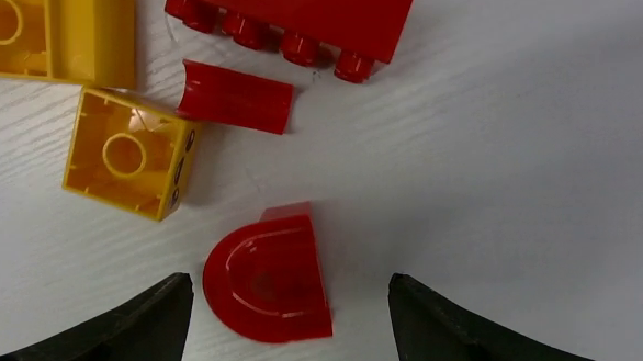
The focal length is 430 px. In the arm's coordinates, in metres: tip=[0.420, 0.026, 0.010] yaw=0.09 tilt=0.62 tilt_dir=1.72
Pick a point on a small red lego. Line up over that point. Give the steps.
Small red lego: at (263, 285)
Where the gripper would land: (288, 283)
Error right in the image ~ -0.008 m
Error up in the image ~ 0.002 m
Image right, in the arm's axes = (cos(yaw), sin(yaw)) = (cos(0.09), sin(0.09)) = (0.996, 0.090)
Image up, in the arm's axes = (-sin(yaw), cos(yaw)) = (-0.090, 0.996)
Move = error right * image right + error up * image up = -0.008 * (0.996, 0.090) + 0.002 * (-0.090, 0.996) = (-0.008, 0.001) m
Goal = tip + move = (0.420, 0.026) + (-0.008, 0.001) = (0.412, 0.027) m
Distance to move = sqrt((-0.008)**2 + 0.001**2) = 0.008 m
Already lined up (within 0.02 m)? 0.008 < 0.02, so yes
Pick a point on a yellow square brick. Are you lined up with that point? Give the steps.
Yellow square brick: at (132, 148)
Where the gripper would land: (288, 283)
Error right in the image ~ -0.046 m
Error up in the image ~ 0.047 m
Image right, in the arm's axes = (cos(yaw), sin(yaw)) = (cos(0.09), sin(0.09)) = (0.996, 0.090)
Image up, in the arm's axes = (-sin(yaw), cos(yaw)) = (-0.090, 0.996)
Move = error right * image right + error up * image up = -0.046 * (0.996, 0.090) + 0.047 * (-0.090, 0.996) = (-0.050, 0.043) m
Goal = tip + move = (0.420, 0.026) + (-0.050, 0.043) = (0.370, 0.069) m
Distance to move = sqrt((-0.050)**2 + 0.043**2) = 0.066 m
Lined up (within 0.02 m)? 0.066 >= 0.02, so no
